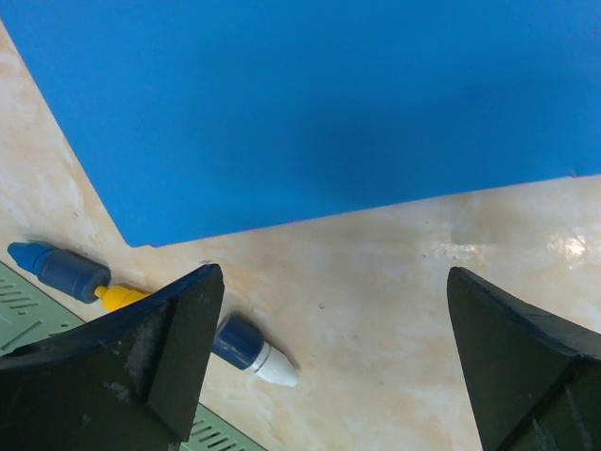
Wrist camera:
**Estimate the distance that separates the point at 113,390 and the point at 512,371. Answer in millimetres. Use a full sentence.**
The direct distance between the point at 113,390 and the point at 512,371 works out to 86 millimetres.

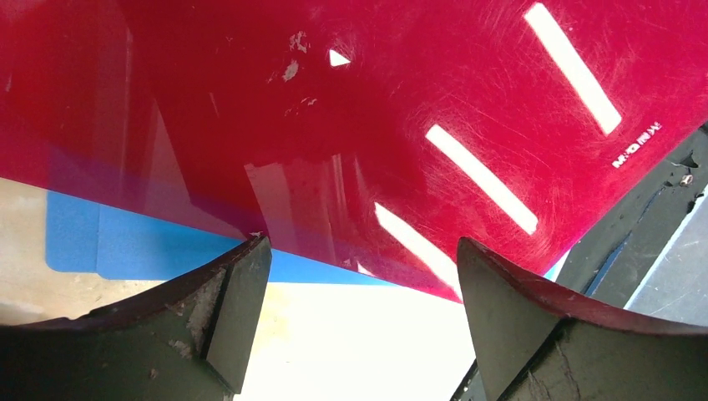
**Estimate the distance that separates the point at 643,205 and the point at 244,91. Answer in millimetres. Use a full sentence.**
The direct distance between the point at 643,205 and the point at 244,91 works out to 270 millimetres.

